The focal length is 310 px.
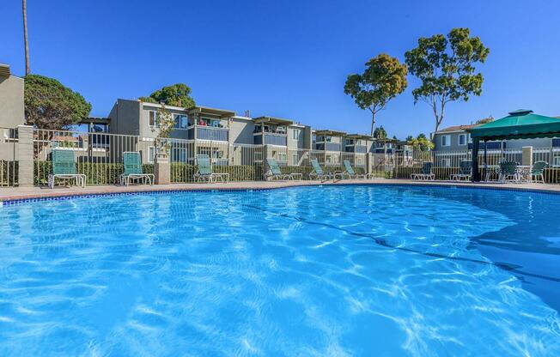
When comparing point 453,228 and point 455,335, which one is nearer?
point 455,335

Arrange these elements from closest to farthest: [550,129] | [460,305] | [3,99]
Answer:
1. [460,305]
2. [550,129]
3. [3,99]

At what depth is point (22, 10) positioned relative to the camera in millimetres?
22734

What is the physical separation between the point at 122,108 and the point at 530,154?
24.4 m

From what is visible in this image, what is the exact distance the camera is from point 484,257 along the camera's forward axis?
3533 mm

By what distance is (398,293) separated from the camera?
105 inches

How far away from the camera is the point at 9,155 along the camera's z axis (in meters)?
13.8

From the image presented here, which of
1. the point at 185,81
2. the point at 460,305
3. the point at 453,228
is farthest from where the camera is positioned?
the point at 185,81

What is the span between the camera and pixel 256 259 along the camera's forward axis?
141 inches

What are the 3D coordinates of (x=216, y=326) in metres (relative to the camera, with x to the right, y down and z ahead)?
(-0.43, 1.01, 2.12)

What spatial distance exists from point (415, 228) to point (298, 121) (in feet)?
92.8

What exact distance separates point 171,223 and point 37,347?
11.7 feet

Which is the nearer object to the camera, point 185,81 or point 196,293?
point 196,293

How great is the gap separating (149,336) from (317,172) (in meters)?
14.4

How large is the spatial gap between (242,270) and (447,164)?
58.2ft

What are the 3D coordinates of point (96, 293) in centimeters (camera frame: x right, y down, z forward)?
(-154, 96, 261)

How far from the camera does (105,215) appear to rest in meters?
5.96

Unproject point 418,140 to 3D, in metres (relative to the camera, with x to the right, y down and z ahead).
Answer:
(15.32, -4.22, 34.31)

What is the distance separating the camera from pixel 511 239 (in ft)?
14.2

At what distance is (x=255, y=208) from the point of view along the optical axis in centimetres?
718

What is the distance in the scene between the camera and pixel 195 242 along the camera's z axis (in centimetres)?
423

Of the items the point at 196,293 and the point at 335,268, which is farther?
the point at 335,268

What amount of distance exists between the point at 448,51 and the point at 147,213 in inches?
1022
